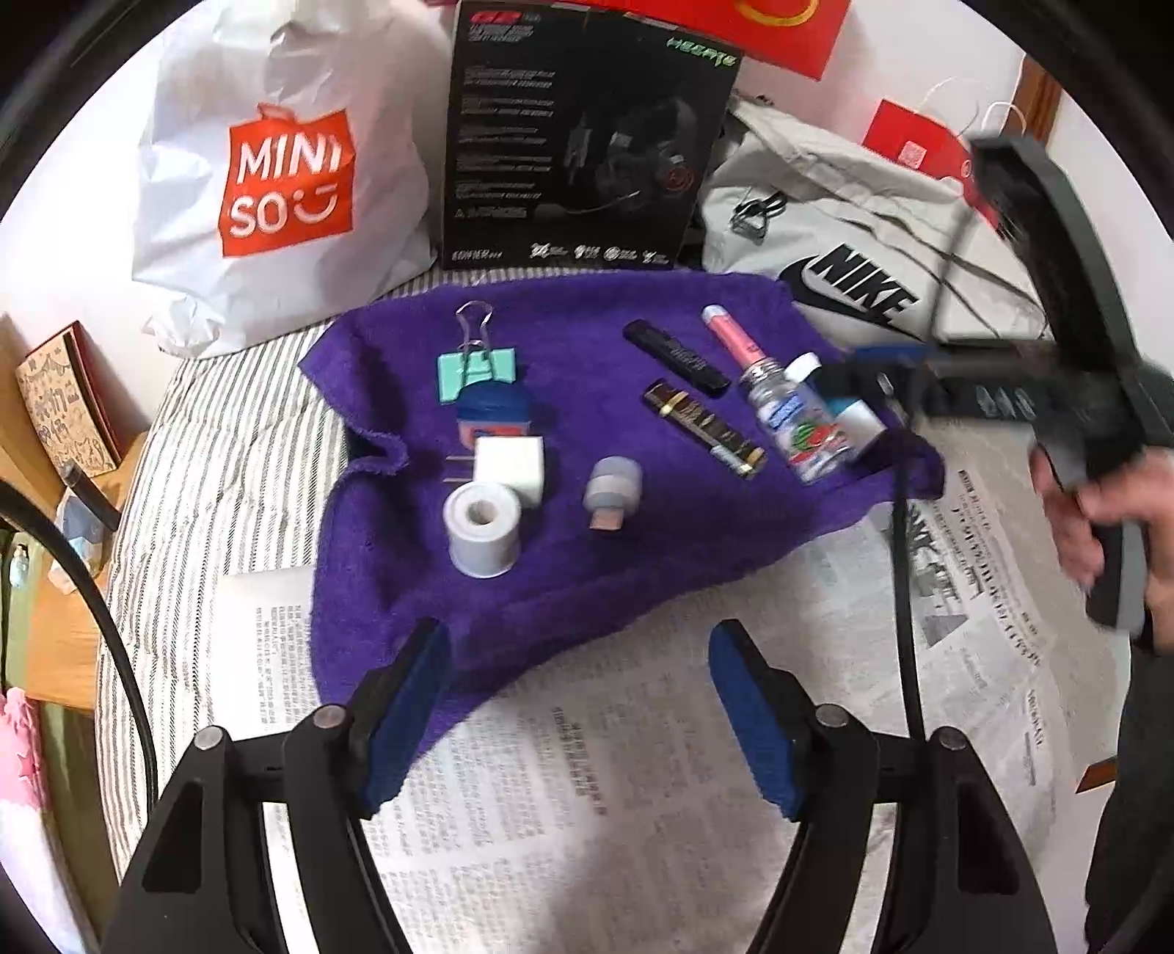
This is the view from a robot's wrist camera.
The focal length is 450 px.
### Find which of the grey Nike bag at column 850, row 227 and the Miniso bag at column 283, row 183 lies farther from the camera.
The grey Nike bag, it's more distant.

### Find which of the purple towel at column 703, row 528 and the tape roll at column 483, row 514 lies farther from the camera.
The purple towel, it's more distant.

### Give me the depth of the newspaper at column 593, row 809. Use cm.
I'd estimate 14.6 centimeters.

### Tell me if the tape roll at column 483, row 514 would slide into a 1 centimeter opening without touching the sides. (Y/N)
N

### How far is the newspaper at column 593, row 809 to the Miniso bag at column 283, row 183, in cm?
33.9 centimeters

